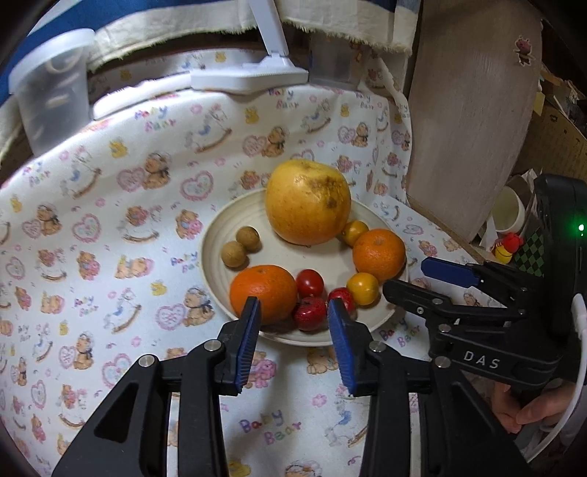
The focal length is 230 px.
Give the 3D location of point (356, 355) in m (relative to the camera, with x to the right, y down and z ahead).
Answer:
(0.024, 0.041, 0.074)

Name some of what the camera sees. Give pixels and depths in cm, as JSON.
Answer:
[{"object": "plate", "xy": [216, 234], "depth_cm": 21.2}, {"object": "cloth", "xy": [109, 227], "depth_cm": 17.4}]

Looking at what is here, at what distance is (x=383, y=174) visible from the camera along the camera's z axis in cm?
35.5

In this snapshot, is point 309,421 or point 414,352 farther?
point 414,352

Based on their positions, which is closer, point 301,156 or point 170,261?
point 170,261

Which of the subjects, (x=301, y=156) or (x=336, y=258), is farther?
(x=301, y=156)

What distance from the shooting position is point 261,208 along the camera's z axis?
0.254 metres

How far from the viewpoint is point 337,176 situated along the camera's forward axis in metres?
0.196

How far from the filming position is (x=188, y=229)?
22.9cm

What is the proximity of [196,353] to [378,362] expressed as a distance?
65 millimetres

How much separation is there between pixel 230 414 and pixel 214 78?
27.5 cm

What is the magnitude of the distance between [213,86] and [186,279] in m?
0.186

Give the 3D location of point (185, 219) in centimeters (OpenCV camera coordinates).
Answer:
(-11.7, -2.8, 22.5)

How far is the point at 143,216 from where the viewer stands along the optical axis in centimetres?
19.4

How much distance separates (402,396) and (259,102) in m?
0.242

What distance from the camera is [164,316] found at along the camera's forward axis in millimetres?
165

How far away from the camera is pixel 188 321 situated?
16.6cm

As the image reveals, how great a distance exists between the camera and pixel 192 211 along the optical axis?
8.93 inches
